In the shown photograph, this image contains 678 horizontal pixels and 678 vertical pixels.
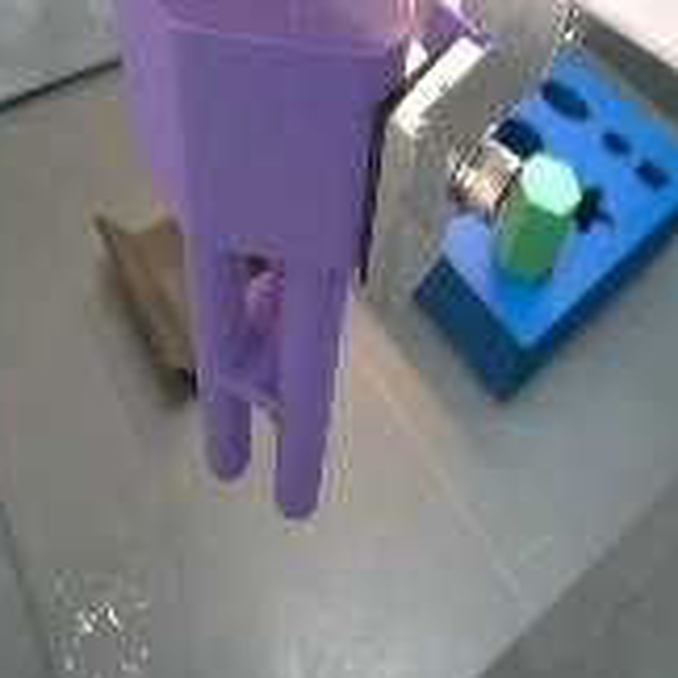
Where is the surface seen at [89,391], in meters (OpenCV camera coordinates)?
(-0.168, 0.027, 0.428)

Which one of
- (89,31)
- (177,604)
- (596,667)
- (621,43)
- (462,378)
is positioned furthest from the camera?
(621,43)

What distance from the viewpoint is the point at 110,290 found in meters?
0.469

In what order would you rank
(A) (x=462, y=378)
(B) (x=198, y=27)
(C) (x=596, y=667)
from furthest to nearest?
(A) (x=462, y=378) → (C) (x=596, y=667) → (B) (x=198, y=27)

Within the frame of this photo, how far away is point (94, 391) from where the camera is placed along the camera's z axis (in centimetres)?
42.9

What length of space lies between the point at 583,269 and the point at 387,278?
375 mm

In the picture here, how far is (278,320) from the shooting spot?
0.191 metres

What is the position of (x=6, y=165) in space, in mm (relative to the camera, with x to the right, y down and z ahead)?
(-278, -109, 515)

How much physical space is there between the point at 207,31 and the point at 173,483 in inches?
13.05

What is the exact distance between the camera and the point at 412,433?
1.469 ft

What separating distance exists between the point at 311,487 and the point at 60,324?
1.028 feet

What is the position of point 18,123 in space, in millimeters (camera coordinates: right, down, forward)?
(-281, -142, 541)

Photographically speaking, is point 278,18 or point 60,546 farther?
point 60,546

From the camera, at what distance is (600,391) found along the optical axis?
19.11 inches

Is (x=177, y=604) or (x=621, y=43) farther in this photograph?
(x=621, y=43)

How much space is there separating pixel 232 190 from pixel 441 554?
319mm

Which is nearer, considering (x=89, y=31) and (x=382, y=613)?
(x=382, y=613)

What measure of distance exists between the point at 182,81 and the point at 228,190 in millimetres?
21

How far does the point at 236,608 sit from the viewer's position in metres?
0.377

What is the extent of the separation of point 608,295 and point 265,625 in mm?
317

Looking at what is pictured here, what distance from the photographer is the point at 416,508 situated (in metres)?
0.422

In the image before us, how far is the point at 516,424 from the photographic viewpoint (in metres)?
0.462

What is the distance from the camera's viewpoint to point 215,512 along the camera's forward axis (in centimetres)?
40.2
